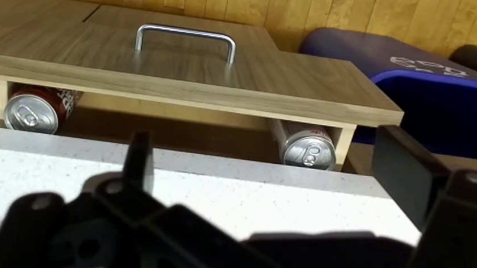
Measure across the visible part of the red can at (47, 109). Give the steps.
Actual size: about 6.2 cm
Endpoints: (6, 105), (71, 112)
Size in the image = sqrt((71 - 6)^2 + (112 - 105)^2) = 65 px
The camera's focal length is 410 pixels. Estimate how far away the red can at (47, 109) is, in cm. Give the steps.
Distance = focal length * actual size / size in the image = 410 * 6.2 / 65 = 39.1 cm
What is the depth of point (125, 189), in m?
0.12
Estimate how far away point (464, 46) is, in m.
1.18
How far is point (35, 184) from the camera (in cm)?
37.3
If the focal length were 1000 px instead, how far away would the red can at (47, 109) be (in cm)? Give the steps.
Distance = focal length * actual size / size in the image = 1000 * 6.2 / 65 = 95.4 cm
